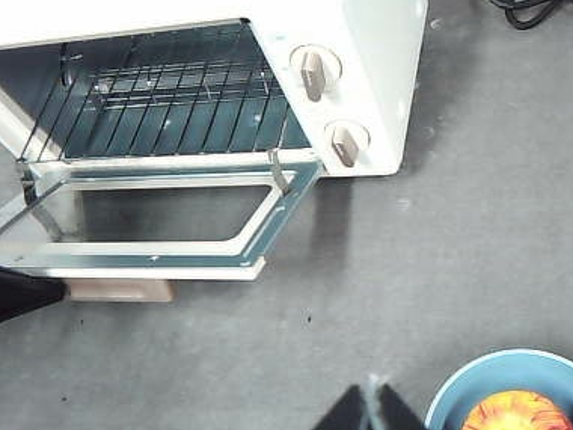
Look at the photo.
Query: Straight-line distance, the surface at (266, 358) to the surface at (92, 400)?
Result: 0.153 metres
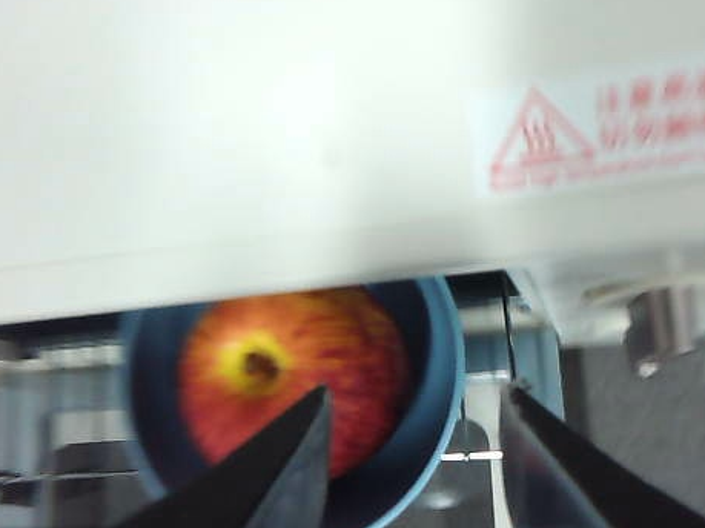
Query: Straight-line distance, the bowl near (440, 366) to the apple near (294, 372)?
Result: 0.049 metres
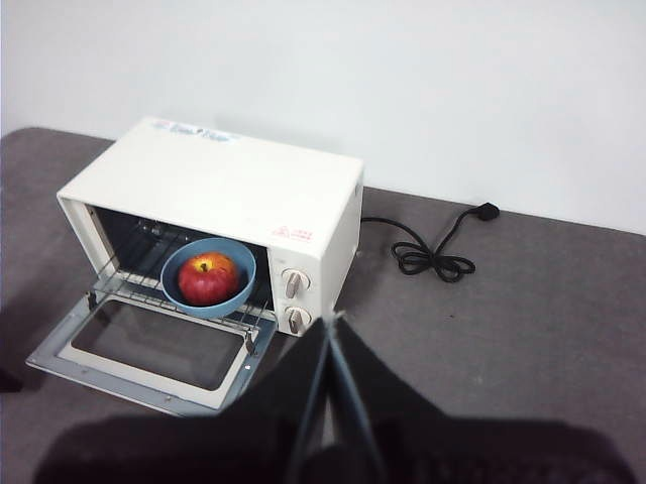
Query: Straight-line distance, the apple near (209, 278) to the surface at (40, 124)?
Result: 0.768 metres
